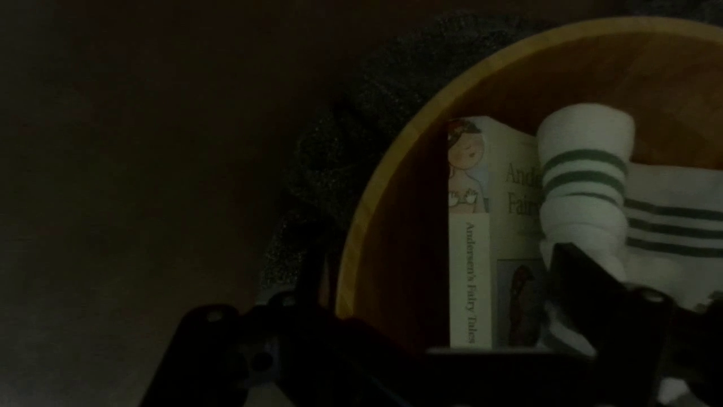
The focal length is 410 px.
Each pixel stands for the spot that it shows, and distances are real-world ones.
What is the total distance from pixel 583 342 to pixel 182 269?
10.89 inches

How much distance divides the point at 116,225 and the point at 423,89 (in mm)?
244

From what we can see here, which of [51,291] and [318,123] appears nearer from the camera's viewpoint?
[318,123]

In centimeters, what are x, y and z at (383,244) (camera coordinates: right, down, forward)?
(1.0, 2.0, 21.0)

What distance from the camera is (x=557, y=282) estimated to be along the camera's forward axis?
0.506ft

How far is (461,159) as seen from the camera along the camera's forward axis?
21.3 centimetres

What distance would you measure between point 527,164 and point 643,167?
8.8 centimetres

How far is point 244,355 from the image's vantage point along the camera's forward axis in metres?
0.111

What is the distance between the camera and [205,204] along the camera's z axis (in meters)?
0.324

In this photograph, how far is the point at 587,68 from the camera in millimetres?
208

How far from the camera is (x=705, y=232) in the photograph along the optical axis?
0.246 meters

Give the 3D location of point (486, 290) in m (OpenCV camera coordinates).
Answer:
(0.060, 0.042, 0.202)

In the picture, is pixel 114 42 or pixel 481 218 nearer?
pixel 481 218

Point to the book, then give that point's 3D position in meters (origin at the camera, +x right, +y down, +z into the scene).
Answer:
[469,277], at (0.053, 0.036, 0.205)

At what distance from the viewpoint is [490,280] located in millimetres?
206

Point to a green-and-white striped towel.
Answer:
[587,164]

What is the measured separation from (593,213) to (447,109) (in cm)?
8.2

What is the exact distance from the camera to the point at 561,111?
0.709ft

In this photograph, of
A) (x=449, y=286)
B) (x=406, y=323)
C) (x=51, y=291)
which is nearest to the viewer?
(x=449, y=286)

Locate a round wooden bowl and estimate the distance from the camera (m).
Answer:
[390,164], 0.188 m
